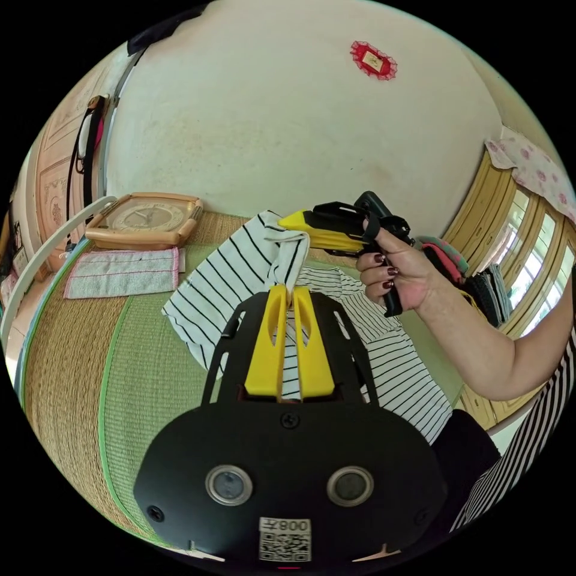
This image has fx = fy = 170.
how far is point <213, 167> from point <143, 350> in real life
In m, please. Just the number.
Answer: 0.931
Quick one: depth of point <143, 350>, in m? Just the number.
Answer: 0.315
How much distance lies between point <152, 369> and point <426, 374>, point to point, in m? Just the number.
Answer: 1.021
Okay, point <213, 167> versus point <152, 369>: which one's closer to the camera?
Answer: point <152, 369>
